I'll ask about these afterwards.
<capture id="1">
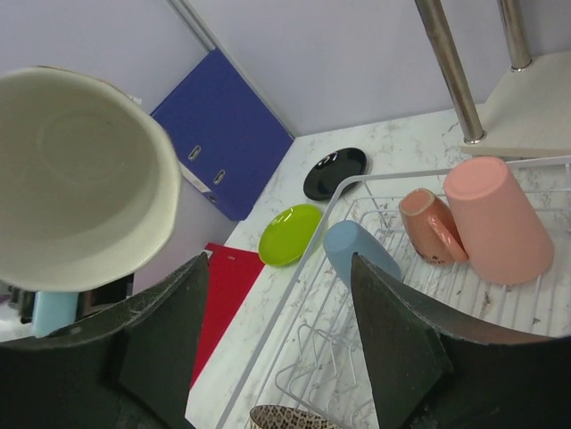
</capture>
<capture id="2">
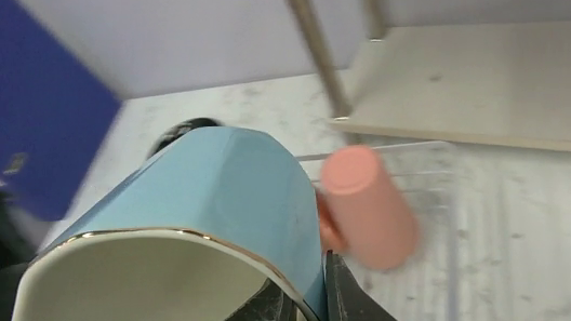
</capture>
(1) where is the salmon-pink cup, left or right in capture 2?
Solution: right
